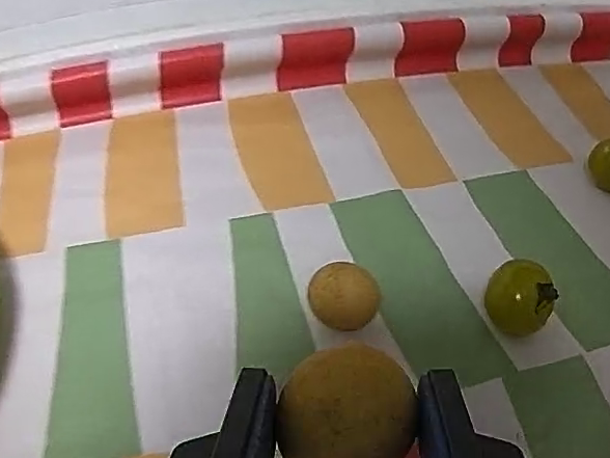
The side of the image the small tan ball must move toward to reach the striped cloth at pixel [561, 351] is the right.
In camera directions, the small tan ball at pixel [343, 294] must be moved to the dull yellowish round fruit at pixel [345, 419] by 0.1 cm to the right, 0.9 cm down and 12.8 cm back.
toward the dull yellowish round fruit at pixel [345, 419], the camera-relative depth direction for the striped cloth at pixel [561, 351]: closer
